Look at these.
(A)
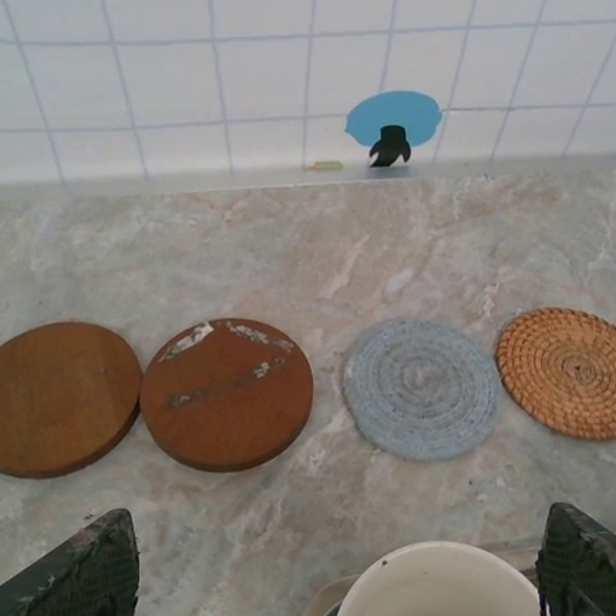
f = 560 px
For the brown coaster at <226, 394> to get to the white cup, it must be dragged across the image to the right.
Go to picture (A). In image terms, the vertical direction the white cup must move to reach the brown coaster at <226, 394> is up.
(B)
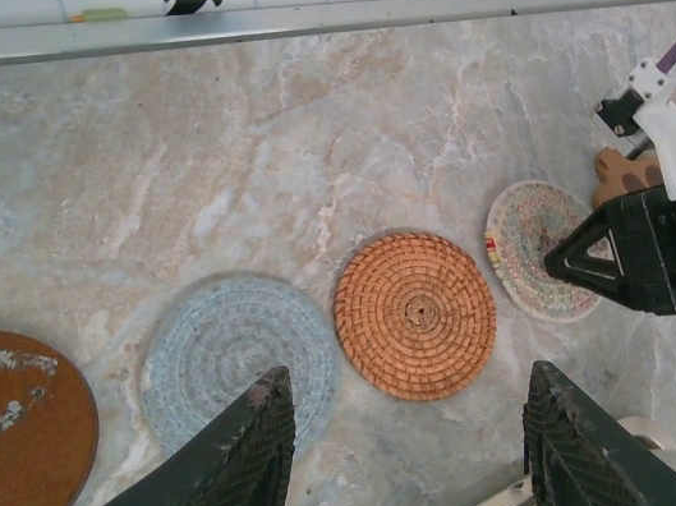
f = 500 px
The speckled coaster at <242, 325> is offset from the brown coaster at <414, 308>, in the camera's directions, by 0.098 metres left, 0.003 metres down and 0.037 metres back.
